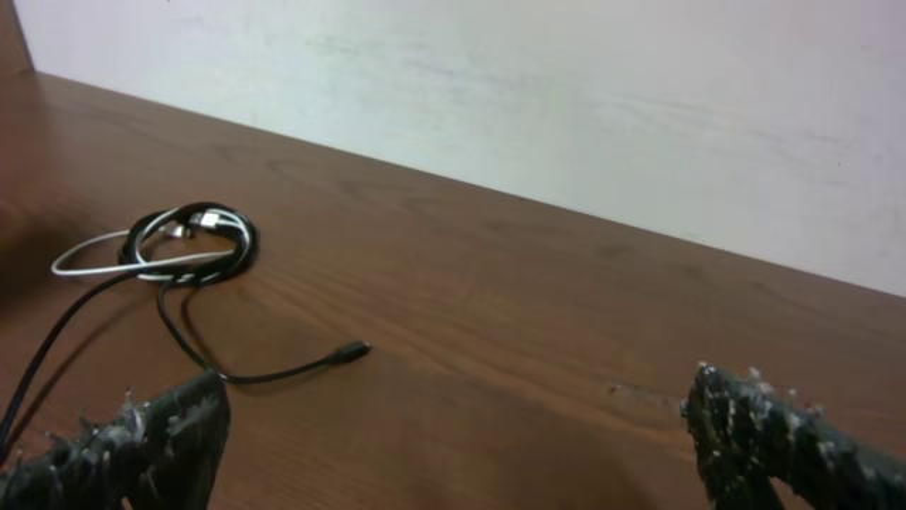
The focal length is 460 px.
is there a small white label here No.
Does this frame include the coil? Yes.
